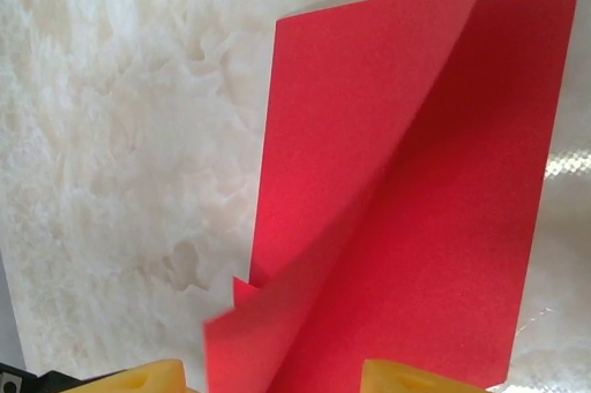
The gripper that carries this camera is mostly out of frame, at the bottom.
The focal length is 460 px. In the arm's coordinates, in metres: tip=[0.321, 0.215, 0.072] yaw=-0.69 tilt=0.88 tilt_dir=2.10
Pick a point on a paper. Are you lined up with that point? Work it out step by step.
Paper: at (421, 228)
Where the gripper would land, going straight down: (427, 305)
Error right in the picture ≈ -0.003 m
Error up in the picture ≈ 0.022 m
Picture right, in the arm's axes = (cos(yaw), sin(yaw)) = (cos(-0.69), sin(-0.69)) = (0.771, -0.637)
Picture up, in the arm's axes = (-sin(yaw), cos(yaw)) = (0.637, 0.771)
Move = error right × picture right + error up × picture up = -0.003 × (0.771, -0.637) + 0.022 × (0.637, 0.771) = (0.012, 0.019) m
New position = tip + move = (0.321, 0.215) + (0.012, 0.019) = (0.333, 0.234) m
Distance to move = √(0.012² + 0.019²) = 0.022 m
Lined up (within 0.02 m)? 0.022 ≥ 0.02, so no
